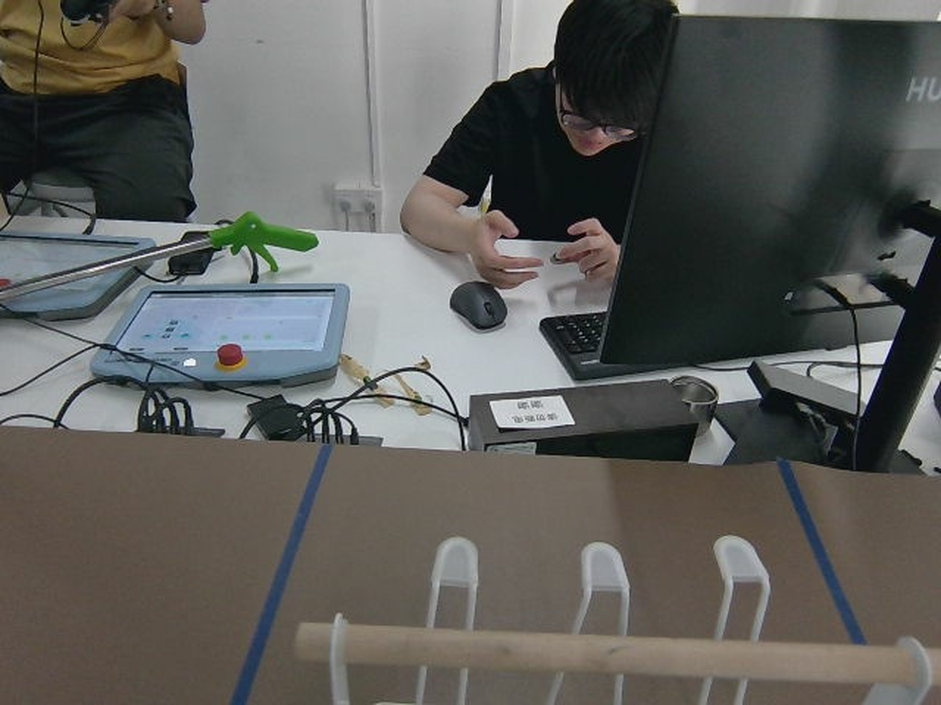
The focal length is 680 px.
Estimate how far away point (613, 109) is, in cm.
96.7
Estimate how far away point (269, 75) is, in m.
2.254
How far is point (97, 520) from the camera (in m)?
0.521
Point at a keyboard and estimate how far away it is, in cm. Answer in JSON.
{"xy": [574, 334], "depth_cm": 93.5}
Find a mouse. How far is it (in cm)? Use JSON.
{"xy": [478, 301], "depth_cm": 97.6}
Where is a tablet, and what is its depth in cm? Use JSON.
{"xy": [194, 334], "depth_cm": 88.2}
